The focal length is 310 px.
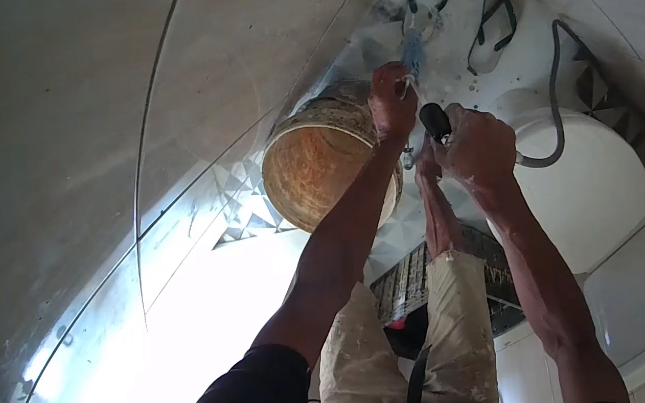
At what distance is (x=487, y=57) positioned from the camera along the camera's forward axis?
27.44 inches

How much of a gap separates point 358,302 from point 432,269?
192 mm

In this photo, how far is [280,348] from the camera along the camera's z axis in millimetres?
284

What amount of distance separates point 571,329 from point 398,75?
439 mm

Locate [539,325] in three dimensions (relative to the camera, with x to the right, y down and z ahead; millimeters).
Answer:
(246, 172, 296)

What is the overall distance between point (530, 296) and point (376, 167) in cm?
26.7

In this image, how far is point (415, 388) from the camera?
449mm

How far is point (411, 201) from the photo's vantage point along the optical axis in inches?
42.89

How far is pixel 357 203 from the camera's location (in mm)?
400

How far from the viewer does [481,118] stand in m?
0.303

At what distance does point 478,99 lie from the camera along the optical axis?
78.0 cm

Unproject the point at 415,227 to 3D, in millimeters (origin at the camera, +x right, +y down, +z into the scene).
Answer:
(349, 107, 1161)

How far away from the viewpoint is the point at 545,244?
29.5 cm

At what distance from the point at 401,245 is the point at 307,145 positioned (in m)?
0.571

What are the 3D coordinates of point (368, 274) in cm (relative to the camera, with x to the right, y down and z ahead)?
(19.3, 33.0, 137.1)

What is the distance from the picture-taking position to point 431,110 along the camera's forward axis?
359mm
